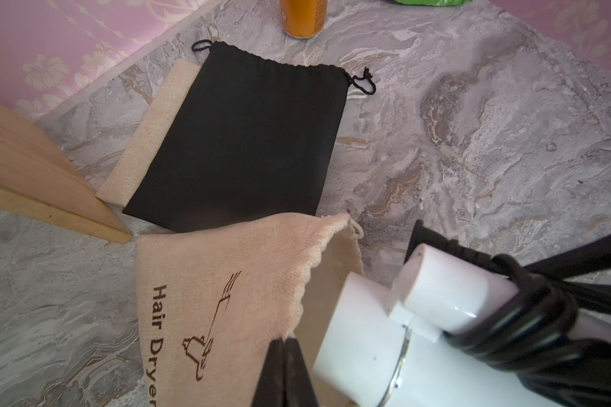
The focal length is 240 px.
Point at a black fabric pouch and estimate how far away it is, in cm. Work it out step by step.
Location: (240, 163)
Edges: (171, 125), (327, 168)
Apparent size = sqrt((327 - 171)**2 + (168 - 125)**2) = 162 px
True size ~ 19.9 cm
Depth = focal length * true size / apparent size = 240 * 19.9 / 162 = 29.5 cm
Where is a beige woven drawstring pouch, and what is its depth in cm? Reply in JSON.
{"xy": [223, 293], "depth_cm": 17.1}
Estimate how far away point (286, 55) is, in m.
0.35
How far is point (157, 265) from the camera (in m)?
0.23
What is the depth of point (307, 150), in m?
0.28
